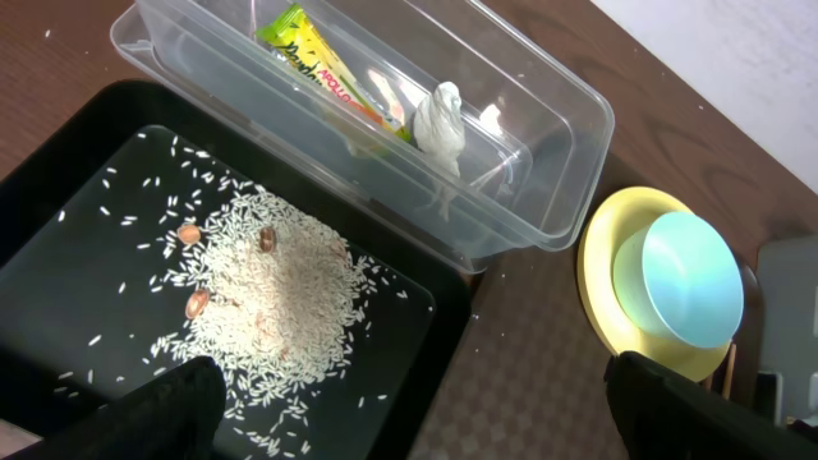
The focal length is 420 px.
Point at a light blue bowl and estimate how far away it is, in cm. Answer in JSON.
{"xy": [678, 279], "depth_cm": 40.6}
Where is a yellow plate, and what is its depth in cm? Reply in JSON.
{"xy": [632, 208], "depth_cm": 42.4}
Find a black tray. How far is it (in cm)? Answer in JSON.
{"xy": [69, 260], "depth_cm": 25.4}
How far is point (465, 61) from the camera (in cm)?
34.4
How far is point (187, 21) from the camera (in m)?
0.233
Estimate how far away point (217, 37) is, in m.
0.226
